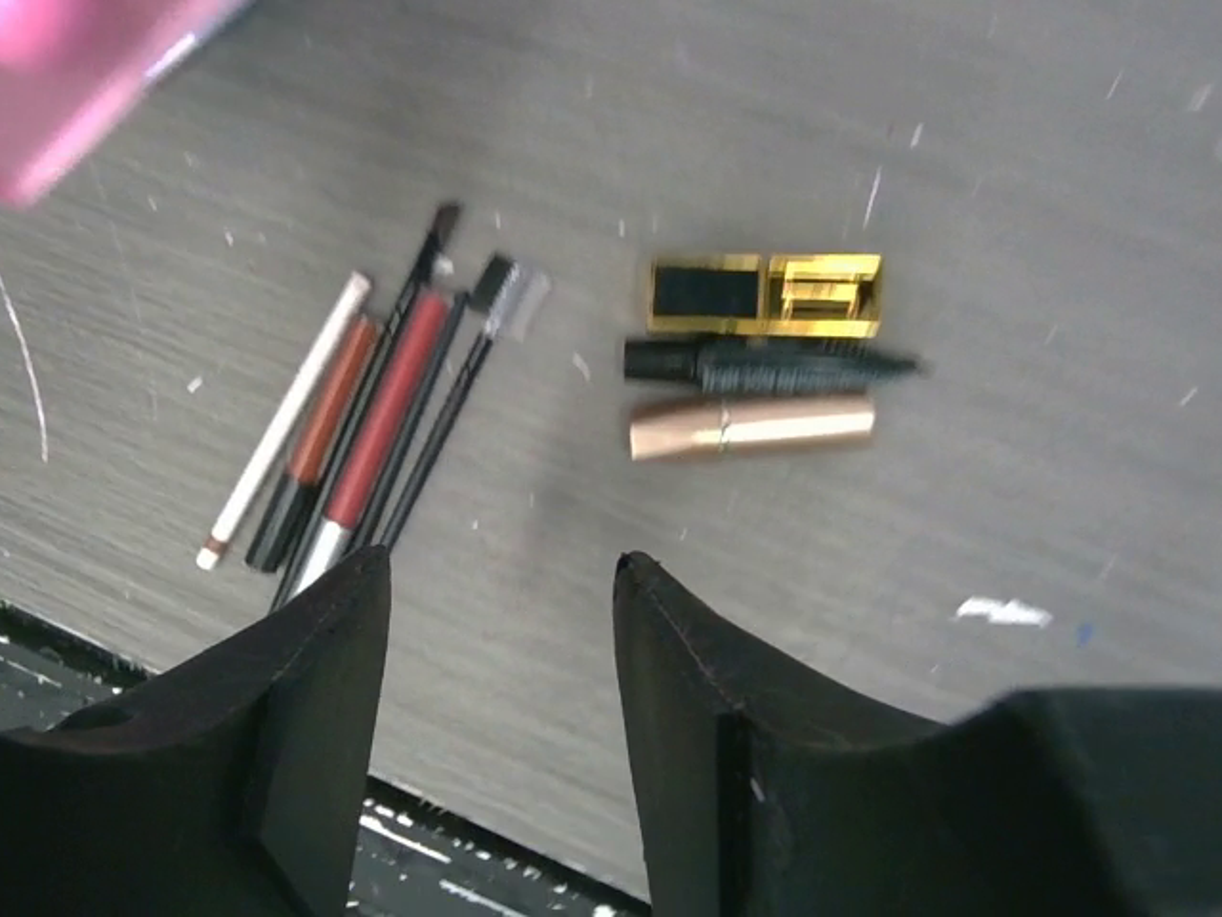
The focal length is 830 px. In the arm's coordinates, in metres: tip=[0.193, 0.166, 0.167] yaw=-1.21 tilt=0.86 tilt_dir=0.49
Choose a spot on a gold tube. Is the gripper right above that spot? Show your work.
Gold tube: pixel (676, 428)
Going straight down, the gripper lands at: (570, 509)
Offset right in the image ≈ 0.038 m
Offset up in the image ≈ 0.029 m
Image right, in the arm's axes = (cos(yaw), sin(yaw)) = (cos(-1.21), sin(-1.21)) = (0.353, -0.936)
Image up, in the arm's axes = (-sin(yaw), cos(yaw)) = (0.936, 0.353)
Move = offset right × image right + offset up × image up = 0.038 × (0.353, -0.936) + 0.029 × (0.936, 0.353) = (0.041, -0.025) m
New position = tip + move = (0.193, 0.166) + (0.041, -0.025) = (0.234, 0.141) m
Distance to move = √(0.041² + (-0.025)²) = 0.048 m
Lined up (within 0.02 m)? 0.048 ≥ 0.02, so no
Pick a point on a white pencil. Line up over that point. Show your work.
White pencil: pixel (352, 300)
Going straight down, the gripper lands at: (570, 509)
Offset right in the image ≈ -0.080 m
Offset up in the image ≈ 0.077 m
Image right, in the arm's axes = (cos(yaw), sin(yaw)) = (cos(-1.21), sin(-1.21)) = (0.353, -0.936)
Image up, in the arm's axes = (-sin(yaw), cos(yaw)) = (0.936, 0.353)
Move = offset right × image right + offset up × image up = -0.080 × (0.353, -0.936) + 0.077 × (0.936, 0.353) = (0.044, 0.102) m
New position = tip + move = (0.193, 0.166) + (0.044, 0.102) = (0.237, 0.268) m
Distance to move = √(0.044² + 0.102²) = 0.111 m
Lined up before moving (within 0.02 m)? 0.111 ≥ 0.02, so no
